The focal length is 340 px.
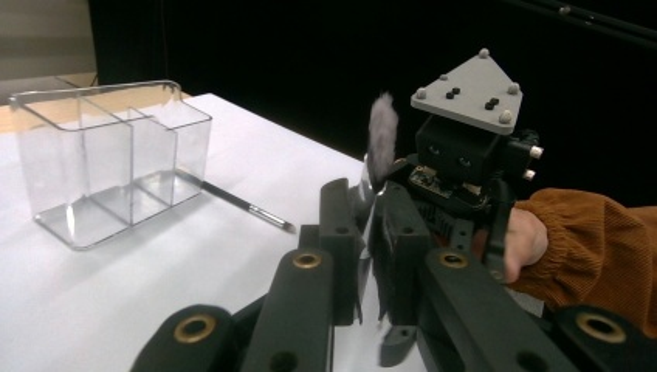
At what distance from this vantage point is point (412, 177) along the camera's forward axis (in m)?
0.206

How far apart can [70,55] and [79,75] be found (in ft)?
0.287

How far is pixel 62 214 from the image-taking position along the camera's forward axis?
241 mm

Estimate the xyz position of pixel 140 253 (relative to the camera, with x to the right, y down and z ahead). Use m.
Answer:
(-0.150, 0.053, 0.265)

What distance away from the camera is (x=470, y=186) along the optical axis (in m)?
0.191

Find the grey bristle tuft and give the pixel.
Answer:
[383,143]

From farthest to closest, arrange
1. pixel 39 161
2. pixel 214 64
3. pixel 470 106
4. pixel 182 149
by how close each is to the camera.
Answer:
pixel 214 64, pixel 182 149, pixel 39 161, pixel 470 106

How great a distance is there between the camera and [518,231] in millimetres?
221

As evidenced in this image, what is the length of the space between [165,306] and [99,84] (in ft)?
4.178

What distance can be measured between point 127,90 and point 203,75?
0.948m

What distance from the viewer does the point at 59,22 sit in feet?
4.122

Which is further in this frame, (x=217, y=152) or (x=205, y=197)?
(x=217, y=152)

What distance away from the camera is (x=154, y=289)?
24.2 cm

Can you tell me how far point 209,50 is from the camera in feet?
3.598

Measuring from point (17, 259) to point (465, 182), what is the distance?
298mm

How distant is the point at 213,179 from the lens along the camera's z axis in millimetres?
379

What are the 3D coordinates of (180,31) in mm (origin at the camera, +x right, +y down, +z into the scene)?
(-504, -526, 1133)

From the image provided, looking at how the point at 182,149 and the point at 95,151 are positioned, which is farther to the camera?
the point at 182,149
